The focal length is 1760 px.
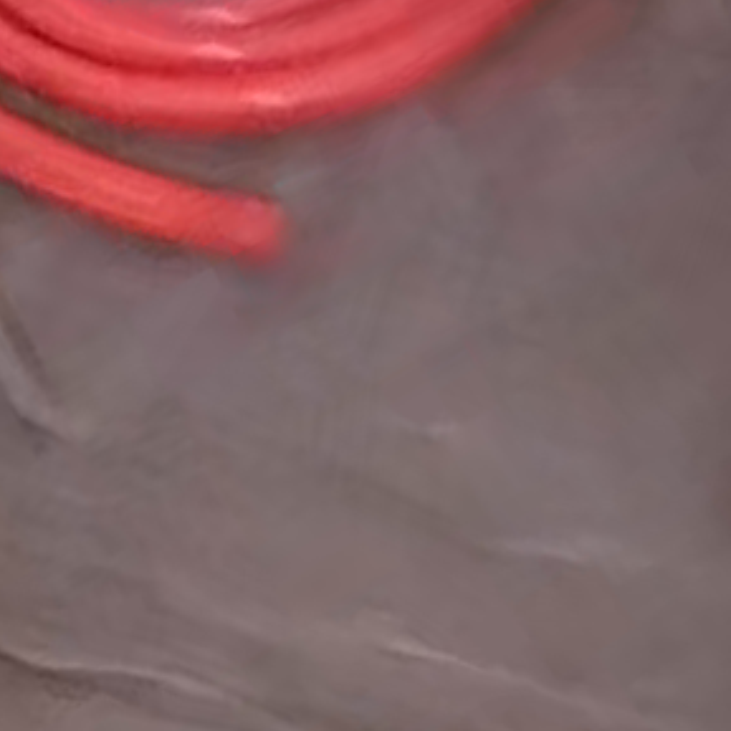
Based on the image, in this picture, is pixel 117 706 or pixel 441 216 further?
pixel 441 216

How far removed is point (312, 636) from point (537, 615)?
8.9 centimetres

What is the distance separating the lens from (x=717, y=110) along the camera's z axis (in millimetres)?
834

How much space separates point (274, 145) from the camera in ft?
2.678

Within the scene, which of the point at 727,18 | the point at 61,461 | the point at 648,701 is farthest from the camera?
the point at 727,18

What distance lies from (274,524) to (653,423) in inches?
6.40

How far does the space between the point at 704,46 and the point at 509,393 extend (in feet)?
0.700

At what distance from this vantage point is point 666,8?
33.25 inches

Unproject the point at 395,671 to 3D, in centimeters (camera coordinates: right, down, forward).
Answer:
(1.2, 11.6, 68.2)

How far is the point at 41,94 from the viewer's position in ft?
2.807

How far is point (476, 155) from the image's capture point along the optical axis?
2.670ft

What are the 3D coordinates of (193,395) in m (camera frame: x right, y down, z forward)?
(-0.073, 0.013, 0.762)

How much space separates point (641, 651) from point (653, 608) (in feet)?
0.059

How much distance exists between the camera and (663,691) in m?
0.674

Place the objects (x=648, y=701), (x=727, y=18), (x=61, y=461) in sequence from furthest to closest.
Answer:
1. (x=727, y=18)
2. (x=61, y=461)
3. (x=648, y=701)

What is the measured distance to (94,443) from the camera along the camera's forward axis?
759mm

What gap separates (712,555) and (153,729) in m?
0.226

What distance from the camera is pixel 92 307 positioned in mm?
779

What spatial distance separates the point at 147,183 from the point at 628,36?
0.245 m

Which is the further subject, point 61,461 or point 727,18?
point 727,18

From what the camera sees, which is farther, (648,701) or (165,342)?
(165,342)

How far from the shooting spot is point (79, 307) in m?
0.779

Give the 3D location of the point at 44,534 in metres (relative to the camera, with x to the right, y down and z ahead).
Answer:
(-0.130, 0.068, 0.733)
